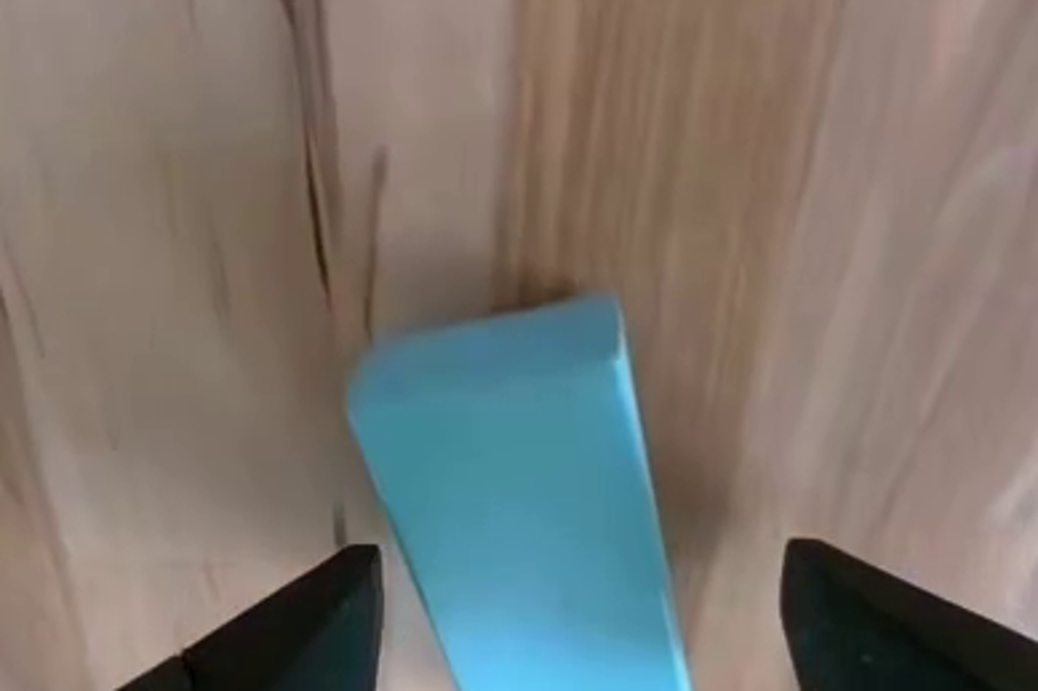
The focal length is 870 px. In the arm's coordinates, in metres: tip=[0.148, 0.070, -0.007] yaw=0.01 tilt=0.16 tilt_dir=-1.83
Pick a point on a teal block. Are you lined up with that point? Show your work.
Teal block: pixel (521, 540)
Spot straight below the gripper: (592, 575)
Error right in the image ≈ -0.009 m
Error up in the image ≈ 0.013 m
Image right, in the arm's axes = (cos(yaw), sin(yaw)) = (cos(0.01), sin(0.01)) = (1.000, 0.010)
Image up, in the arm's axes = (-sin(yaw), cos(yaw)) = (-0.010, 1.000)
Move = error right × image right + error up × image up = -0.009 × (1.000, 0.010) + 0.013 × (-0.010, 1.000) = (-0.009, 0.013) m
New position = tip + move = (0.148, 0.070) + (-0.009, 0.013) = (0.139, 0.083) m
Length of the move = √((-0.009)² + 0.013²) = 0.016 m
Lined up (within 0.02 m)? 0.016 < 0.02, so yes
